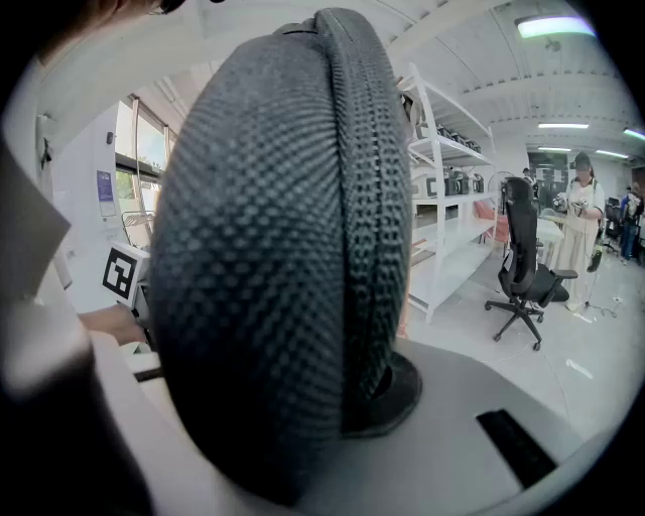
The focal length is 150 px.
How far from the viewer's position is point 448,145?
29.49 inches

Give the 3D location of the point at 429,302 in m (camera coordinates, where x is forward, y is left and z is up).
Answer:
(1.134, -0.931, -0.426)

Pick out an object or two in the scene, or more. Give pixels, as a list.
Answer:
- padded mesh shoulder strap (277, 243)

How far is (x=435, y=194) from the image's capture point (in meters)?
1.026

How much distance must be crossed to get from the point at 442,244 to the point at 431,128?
780 mm

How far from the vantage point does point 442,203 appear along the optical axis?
2.670 ft

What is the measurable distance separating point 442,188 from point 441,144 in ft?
1.158

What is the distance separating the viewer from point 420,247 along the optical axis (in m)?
1.147

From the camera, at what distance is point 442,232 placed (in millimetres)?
879

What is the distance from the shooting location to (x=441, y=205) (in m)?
0.822

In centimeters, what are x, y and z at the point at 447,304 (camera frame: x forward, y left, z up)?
(126.6, -128.9, -52.5)

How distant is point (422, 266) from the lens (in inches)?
69.01

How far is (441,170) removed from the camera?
2.458 ft
